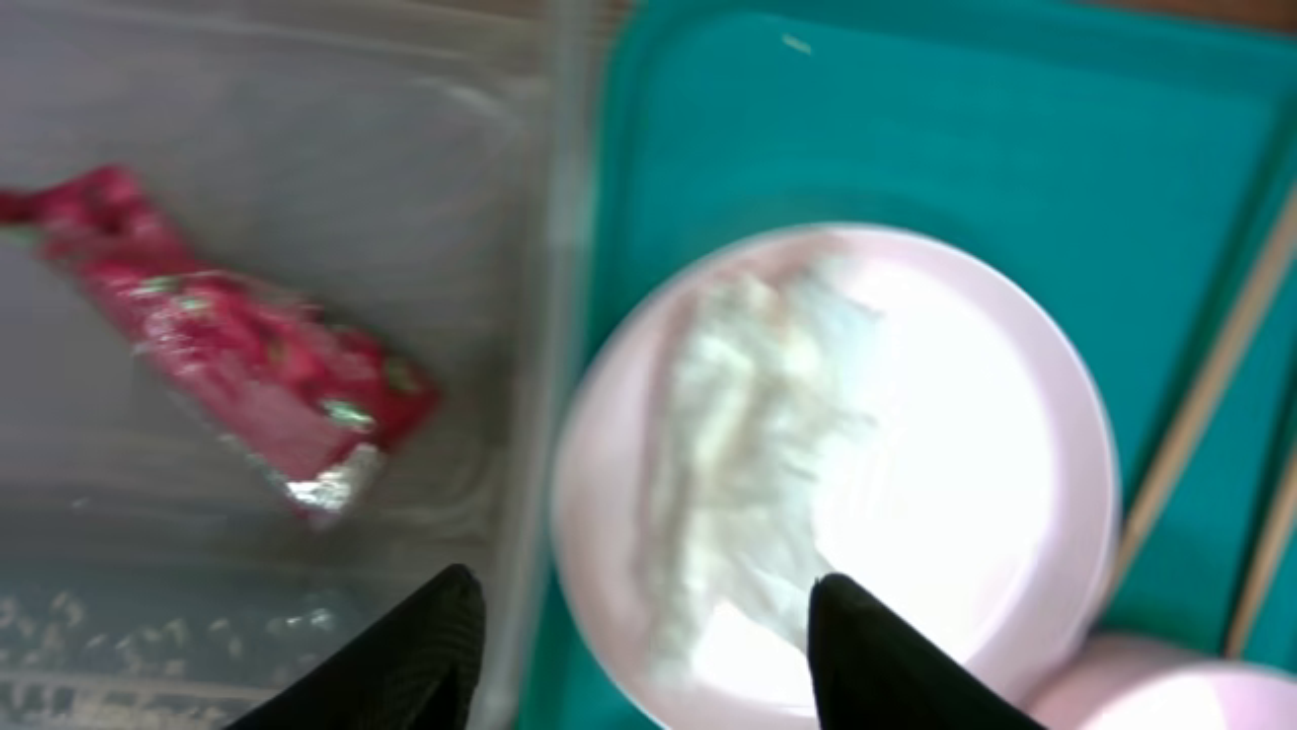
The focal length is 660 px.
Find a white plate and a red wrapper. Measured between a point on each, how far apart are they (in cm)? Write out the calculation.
White plate: at (969, 528), depth: about 23.8 cm
Red wrapper: at (304, 388), depth: about 19.6 cm
Gap across the image: about 22.6 cm
Depth gap = 23.8 - 19.6 = 4.2 cm
Total distance = sqrt(gap across the image^2 + depth gap^2) = sqrt(22.6^2 + 4.2^2) = 23.0 cm
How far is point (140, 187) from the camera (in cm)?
22.2
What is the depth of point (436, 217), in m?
0.227
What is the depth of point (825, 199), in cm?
23.2
